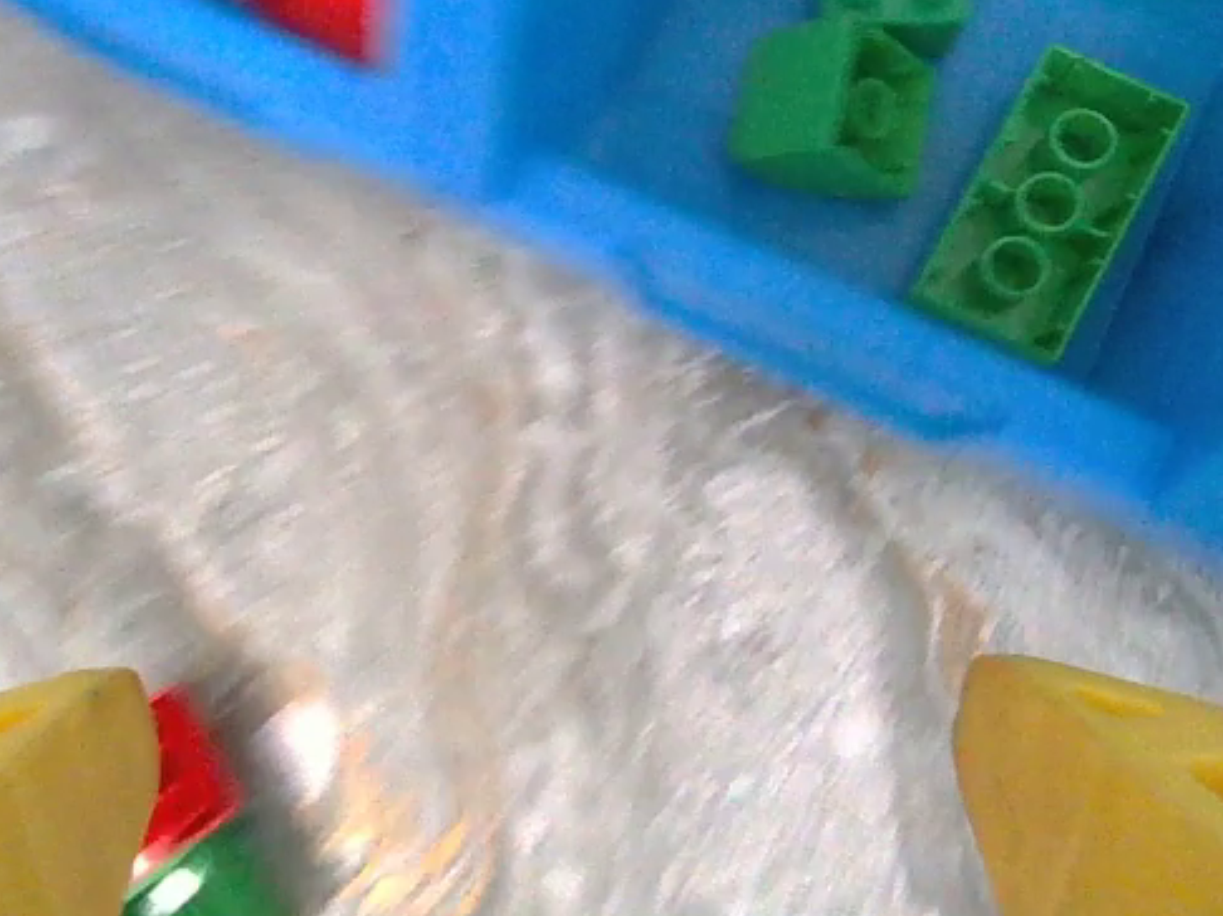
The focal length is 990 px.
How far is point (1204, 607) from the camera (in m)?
0.213
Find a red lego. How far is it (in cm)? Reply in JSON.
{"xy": [197, 798], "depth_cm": 21.4}
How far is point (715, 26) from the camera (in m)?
0.246
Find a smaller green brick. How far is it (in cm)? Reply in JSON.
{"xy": [829, 124], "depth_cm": 21.0}
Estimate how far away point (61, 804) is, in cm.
7.8
